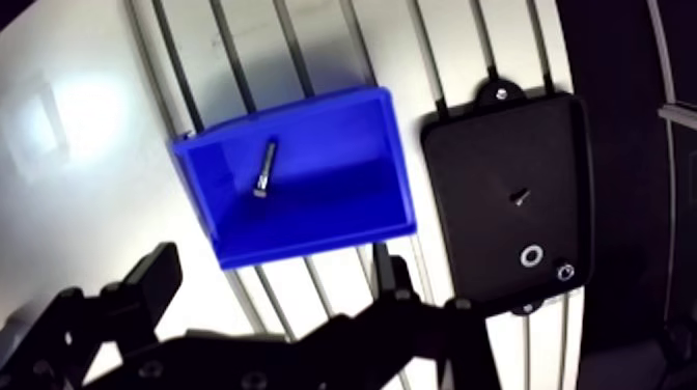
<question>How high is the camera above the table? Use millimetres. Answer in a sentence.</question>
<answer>The camera is at 316 millimeters.</answer>
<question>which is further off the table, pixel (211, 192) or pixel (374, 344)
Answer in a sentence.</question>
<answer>Pixel (374, 344) is higher.</answer>
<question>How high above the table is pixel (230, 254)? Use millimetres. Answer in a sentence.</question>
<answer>Its height is 56 millimeters.</answer>
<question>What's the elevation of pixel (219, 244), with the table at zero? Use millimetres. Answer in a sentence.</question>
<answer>It's 36 millimeters up.</answer>
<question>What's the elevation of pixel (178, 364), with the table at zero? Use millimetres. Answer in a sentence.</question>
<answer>Its height is 254 millimeters.</answer>
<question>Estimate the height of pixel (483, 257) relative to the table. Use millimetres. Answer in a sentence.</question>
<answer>It's 0 millimeters up.</answer>
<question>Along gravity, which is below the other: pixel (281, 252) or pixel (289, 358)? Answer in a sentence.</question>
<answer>Pixel (281, 252) is lower.</answer>
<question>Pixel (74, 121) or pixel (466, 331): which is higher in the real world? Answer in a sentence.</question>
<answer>Pixel (466, 331) is higher.</answer>
